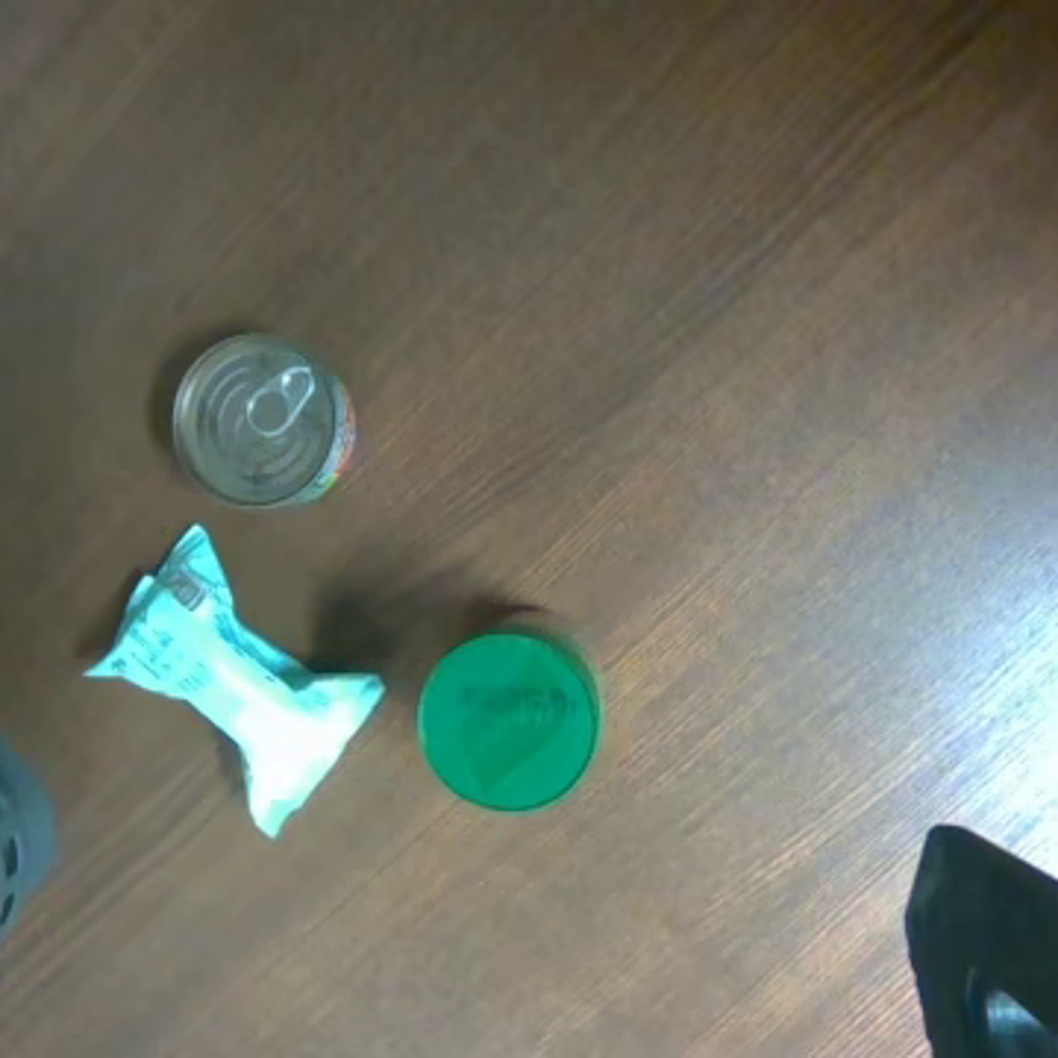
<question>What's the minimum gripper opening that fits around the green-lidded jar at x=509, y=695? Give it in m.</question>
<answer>around 0.066m</answer>
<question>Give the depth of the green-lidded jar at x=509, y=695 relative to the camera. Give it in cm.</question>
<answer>around 34.6cm</answer>
